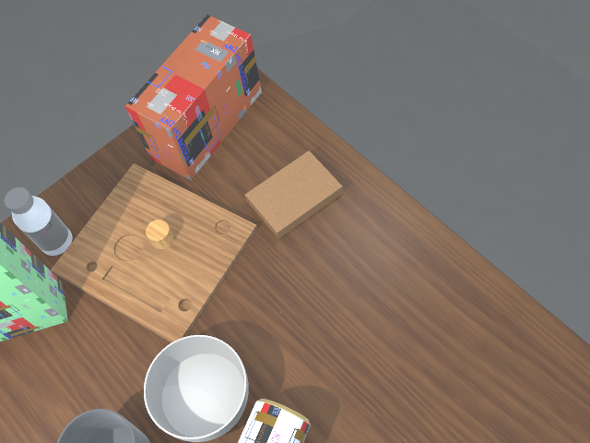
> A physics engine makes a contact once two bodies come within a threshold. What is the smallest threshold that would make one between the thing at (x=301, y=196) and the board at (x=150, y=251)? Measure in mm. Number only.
12
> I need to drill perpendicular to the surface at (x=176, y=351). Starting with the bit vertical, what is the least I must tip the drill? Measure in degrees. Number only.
85
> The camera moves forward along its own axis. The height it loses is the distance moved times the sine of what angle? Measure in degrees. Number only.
63
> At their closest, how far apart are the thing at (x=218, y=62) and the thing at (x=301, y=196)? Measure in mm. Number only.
86
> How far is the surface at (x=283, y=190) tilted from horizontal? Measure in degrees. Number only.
0
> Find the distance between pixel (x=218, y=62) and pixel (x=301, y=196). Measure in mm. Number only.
205
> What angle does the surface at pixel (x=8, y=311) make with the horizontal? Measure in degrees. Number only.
90
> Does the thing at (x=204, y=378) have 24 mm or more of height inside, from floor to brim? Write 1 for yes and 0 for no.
1
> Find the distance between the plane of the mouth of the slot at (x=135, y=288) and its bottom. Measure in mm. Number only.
5
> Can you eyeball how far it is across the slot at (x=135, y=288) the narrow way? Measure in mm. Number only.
21
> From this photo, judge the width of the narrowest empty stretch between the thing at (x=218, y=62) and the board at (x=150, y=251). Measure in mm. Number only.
18
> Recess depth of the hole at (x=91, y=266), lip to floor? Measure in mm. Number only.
8
